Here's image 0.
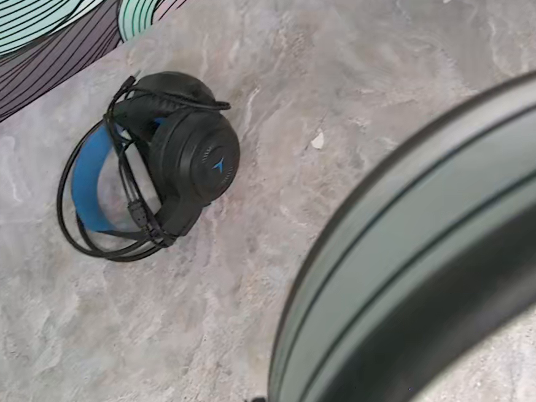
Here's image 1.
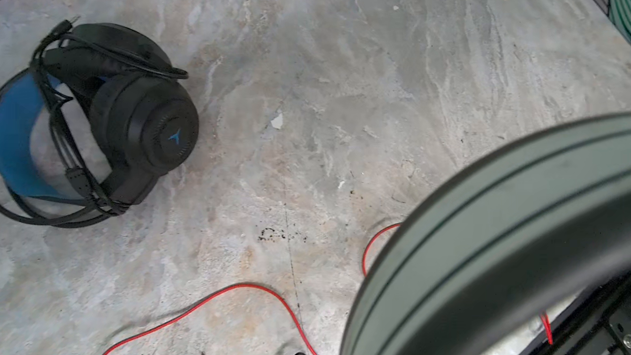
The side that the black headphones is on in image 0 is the left.
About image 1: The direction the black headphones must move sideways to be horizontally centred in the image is right.
